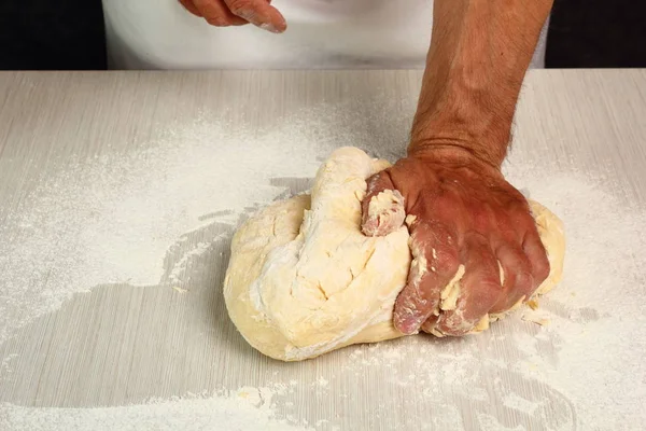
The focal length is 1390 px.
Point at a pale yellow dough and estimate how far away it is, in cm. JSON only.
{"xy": [331, 267], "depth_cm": 95.0}
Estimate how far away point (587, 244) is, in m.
1.078
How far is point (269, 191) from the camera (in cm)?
111.8
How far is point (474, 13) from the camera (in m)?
1.085
